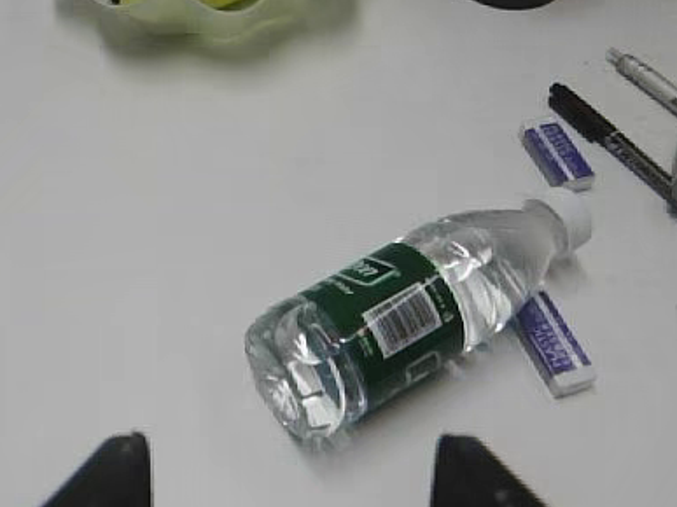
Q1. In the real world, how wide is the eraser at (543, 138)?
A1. Approximately 22 millimetres.

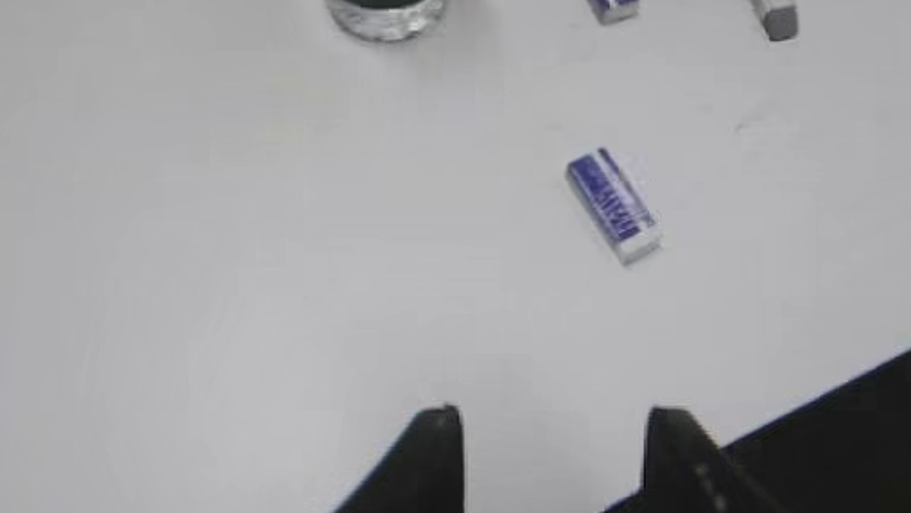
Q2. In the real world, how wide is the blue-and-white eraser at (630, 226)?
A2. Approximately 22 millimetres.

